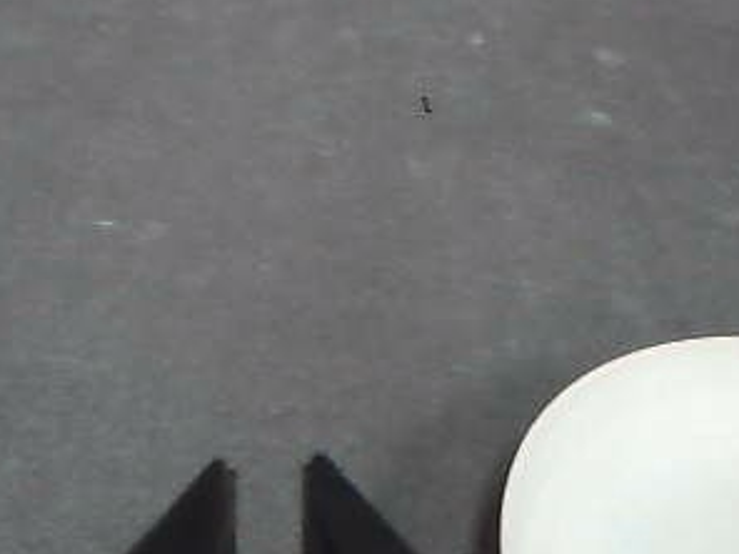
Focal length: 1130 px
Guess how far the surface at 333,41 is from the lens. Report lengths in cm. Roughly 52.4 centimetres
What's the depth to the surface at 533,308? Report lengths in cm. Roughly 37.3 centimetres
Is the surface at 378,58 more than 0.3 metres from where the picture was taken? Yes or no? Yes
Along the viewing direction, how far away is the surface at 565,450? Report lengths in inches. Roughly 11.4 inches
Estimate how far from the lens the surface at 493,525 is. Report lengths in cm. Roughly 29.4 centimetres
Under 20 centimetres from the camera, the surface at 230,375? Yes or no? No
